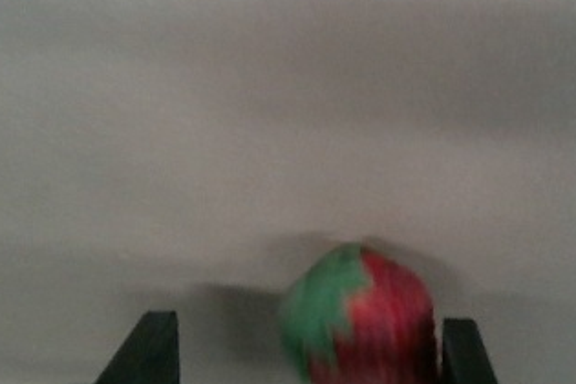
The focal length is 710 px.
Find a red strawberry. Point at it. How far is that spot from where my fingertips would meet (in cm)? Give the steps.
Where the fingertips would meet: at (312, 350), depth ≈ 16.4 cm
Red strawberry: at (357, 317), depth ≈ 14.3 cm
Ahead = object depth − fingertip depth = 14.3 − 16.4 = -2.1 cm
Right of the fingertips ≈ 1.0 cm
Down from the fingertips ≈ -1.4 cm
Straight-line distance = √(ahead² + right² + down²) = √((-2.1)² + 1.0² + (-1.4)²) = 2.7 cm
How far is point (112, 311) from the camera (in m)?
0.165
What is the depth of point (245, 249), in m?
0.161
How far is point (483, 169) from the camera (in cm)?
15.5
